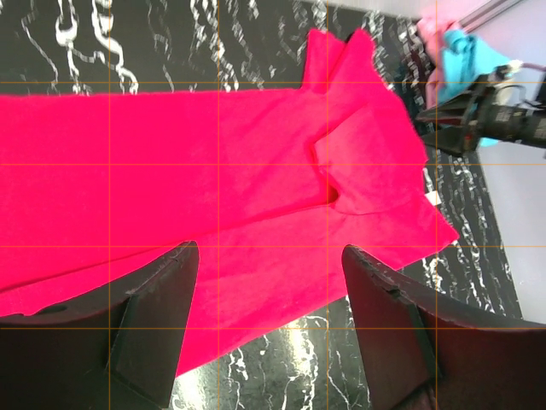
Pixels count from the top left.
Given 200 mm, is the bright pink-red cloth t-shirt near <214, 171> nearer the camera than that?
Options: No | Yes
No
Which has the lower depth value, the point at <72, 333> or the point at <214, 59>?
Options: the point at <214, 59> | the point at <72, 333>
the point at <72, 333>
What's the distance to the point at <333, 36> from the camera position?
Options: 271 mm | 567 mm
567 mm
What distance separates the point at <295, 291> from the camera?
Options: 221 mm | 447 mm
447 mm
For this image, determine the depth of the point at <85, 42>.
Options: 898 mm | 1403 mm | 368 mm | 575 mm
368 mm
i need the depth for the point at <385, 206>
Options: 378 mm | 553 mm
553 mm
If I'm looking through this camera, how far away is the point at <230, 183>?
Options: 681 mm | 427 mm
427 mm
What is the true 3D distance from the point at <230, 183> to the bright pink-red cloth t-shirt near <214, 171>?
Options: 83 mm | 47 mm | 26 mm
26 mm
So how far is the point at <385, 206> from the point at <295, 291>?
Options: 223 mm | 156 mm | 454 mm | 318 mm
223 mm
